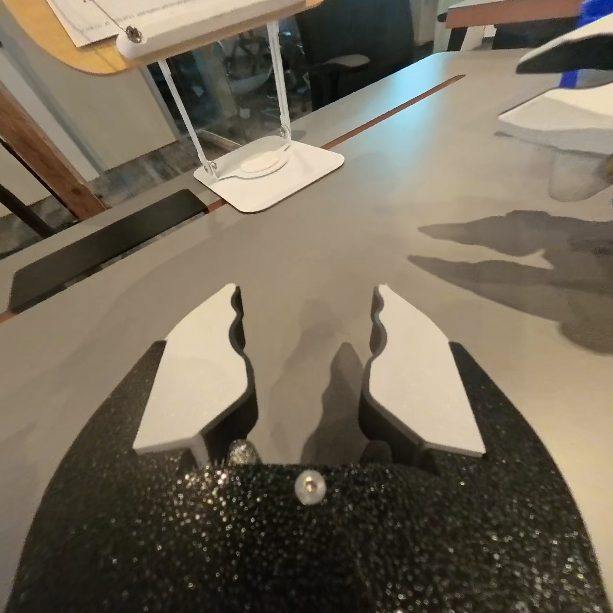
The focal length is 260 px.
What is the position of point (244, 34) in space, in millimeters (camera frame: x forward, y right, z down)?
(2637, -618, -2734)

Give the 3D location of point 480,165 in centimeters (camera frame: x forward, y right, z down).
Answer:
(29.1, 19.4, -15.7)

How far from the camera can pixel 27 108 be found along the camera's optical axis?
92.46 inches

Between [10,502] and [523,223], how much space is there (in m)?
0.419

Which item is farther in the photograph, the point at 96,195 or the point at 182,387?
the point at 96,195

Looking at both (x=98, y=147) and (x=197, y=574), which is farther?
(x=98, y=147)

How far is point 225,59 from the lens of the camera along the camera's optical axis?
8.981ft

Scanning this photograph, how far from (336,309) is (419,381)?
0.437 feet

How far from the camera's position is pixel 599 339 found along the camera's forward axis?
153mm

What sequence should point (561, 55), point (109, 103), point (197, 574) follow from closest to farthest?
1. point (197, 574)
2. point (561, 55)
3. point (109, 103)

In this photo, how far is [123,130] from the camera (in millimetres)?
2849

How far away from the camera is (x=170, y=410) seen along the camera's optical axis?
0.222ft

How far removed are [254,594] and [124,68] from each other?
1.279ft

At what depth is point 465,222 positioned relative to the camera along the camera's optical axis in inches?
9.40

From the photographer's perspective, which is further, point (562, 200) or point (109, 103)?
point (109, 103)

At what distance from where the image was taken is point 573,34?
0.134 m

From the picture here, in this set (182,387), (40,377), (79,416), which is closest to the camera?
(182,387)

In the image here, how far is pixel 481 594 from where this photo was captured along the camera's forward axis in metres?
0.038

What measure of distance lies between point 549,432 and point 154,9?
45.3 centimetres

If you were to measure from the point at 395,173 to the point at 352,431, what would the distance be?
11.77 inches

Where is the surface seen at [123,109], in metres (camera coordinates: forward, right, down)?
(2.758, -1.920, -2.064)

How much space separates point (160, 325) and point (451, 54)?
828 mm

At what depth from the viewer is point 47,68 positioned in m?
2.329
